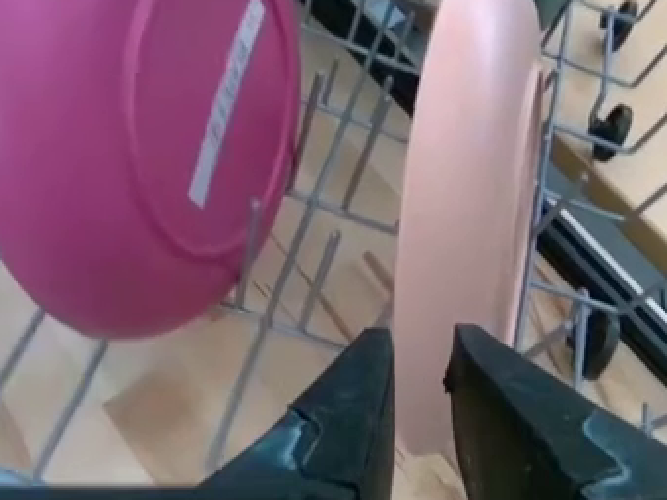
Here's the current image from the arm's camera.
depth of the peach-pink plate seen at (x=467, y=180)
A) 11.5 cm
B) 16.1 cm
B
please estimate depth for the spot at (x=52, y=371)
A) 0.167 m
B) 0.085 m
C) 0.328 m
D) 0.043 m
C
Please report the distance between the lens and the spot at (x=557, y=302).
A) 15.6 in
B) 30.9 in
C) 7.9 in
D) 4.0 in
A
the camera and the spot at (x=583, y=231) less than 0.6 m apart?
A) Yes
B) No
A
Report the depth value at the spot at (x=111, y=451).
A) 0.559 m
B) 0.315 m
B
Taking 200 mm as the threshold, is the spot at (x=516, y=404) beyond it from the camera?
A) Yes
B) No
B
